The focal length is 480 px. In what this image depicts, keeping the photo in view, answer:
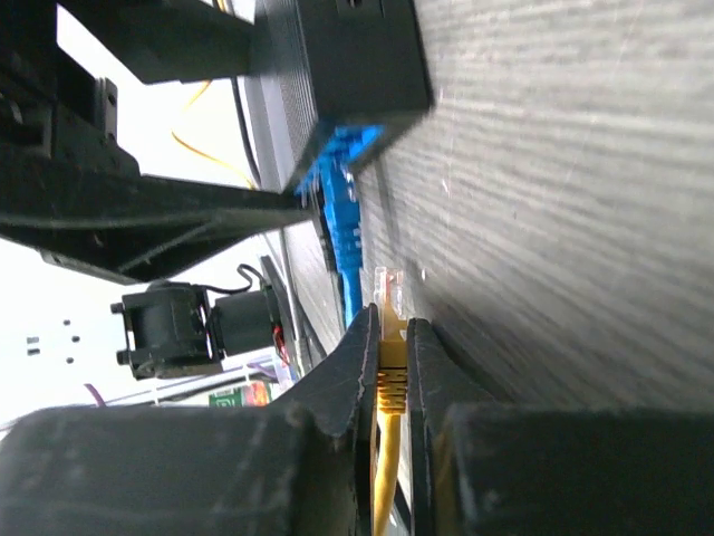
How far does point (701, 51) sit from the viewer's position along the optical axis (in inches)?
2.02

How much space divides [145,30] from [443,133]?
6.07 inches

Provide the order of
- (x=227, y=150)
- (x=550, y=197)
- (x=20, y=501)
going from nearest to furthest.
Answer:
(x=20, y=501) < (x=550, y=197) < (x=227, y=150)

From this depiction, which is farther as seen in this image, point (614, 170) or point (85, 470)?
point (614, 170)

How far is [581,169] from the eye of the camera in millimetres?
73

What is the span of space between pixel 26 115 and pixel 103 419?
0.19 meters

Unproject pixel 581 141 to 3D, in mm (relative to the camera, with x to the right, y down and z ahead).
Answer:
(35, -20, 72)

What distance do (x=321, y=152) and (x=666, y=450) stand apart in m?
0.12

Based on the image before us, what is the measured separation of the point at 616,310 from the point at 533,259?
21 mm

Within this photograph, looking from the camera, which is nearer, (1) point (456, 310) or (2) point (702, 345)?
(2) point (702, 345)

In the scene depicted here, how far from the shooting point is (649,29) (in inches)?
2.25

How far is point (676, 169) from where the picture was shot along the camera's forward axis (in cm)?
5.7

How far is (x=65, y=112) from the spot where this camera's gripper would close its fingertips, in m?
0.15

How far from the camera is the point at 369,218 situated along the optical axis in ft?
0.61

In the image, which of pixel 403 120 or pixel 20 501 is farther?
pixel 403 120

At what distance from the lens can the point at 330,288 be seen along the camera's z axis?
0.28m

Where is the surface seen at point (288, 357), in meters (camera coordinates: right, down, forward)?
(-0.070, 0.094, 0.513)

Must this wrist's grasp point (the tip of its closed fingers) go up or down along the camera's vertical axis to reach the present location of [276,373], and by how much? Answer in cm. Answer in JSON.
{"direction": "down", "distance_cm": 16.6}

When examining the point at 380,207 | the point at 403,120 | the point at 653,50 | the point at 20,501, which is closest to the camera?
the point at 20,501

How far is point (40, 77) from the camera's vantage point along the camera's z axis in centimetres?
18.1

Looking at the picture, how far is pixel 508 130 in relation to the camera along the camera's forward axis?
0.09 metres

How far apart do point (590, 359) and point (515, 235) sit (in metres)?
0.03

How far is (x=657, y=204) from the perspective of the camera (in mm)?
61

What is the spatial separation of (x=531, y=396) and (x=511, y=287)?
0.02 metres

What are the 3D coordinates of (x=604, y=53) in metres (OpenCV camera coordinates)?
(0.035, -0.030, 0.065)

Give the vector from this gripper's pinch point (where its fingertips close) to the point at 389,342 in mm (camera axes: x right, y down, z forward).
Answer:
(-4, 0, -34)

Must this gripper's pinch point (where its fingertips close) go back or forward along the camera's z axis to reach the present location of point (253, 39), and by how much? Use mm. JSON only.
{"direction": "forward", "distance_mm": 51}
